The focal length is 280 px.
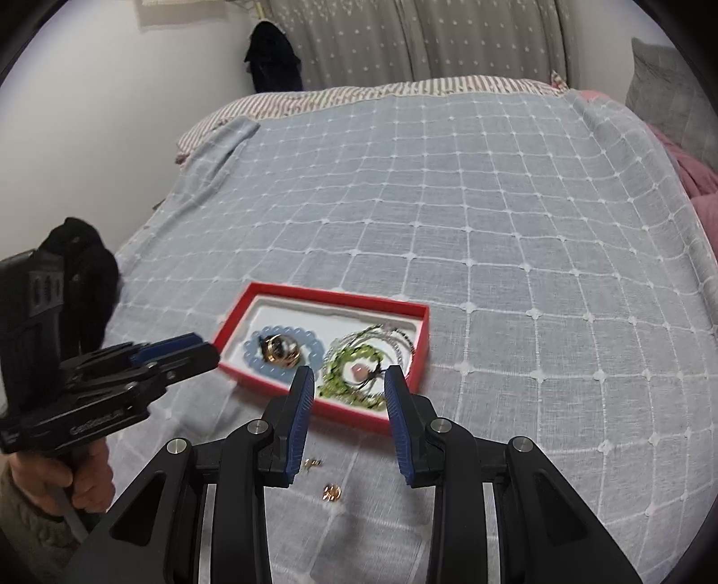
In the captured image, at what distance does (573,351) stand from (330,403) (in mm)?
228

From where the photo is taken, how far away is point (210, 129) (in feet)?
2.605

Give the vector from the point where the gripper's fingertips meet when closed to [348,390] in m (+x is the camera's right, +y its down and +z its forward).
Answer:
(-0.002, 0.028, 0.068)

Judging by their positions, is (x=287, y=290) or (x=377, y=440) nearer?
(x=377, y=440)

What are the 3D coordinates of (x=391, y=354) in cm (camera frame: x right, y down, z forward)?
(3.2, 3.9, 20.7)

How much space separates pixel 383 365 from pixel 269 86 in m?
2.787

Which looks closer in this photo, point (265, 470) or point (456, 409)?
point (265, 470)

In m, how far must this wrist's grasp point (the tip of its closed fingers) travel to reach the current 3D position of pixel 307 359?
0.098

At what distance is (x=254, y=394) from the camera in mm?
252

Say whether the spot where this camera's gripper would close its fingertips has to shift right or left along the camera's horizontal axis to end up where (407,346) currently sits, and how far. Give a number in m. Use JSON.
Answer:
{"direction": "right", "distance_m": 0.042}

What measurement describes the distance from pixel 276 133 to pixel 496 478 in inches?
38.90

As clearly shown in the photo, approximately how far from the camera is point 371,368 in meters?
0.205

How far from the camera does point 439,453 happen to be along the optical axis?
2.78 inches

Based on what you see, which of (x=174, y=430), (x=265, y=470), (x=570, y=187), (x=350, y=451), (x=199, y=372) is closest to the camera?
(x=265, y=470)

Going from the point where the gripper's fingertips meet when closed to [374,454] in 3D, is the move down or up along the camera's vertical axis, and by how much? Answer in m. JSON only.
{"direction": "down", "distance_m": 0.082}

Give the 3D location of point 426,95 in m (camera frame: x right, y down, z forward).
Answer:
(0.221, -0.601, 0.608)

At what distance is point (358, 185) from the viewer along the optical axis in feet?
1.662

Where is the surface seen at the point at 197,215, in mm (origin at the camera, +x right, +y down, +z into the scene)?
(-411, -236, 632)

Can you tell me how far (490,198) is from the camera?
400mm

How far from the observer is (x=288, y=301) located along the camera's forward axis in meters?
0.262

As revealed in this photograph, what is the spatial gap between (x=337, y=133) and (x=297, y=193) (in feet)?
0.992

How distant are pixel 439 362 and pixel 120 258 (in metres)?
0.842

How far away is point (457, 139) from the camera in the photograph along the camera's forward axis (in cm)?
51.9

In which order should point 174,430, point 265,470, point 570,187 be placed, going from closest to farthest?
point 265,470
point 174,430
point 570,187

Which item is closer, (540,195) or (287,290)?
(287,290)

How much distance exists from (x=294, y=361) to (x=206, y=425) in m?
0.130

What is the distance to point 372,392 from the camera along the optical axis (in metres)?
0.192
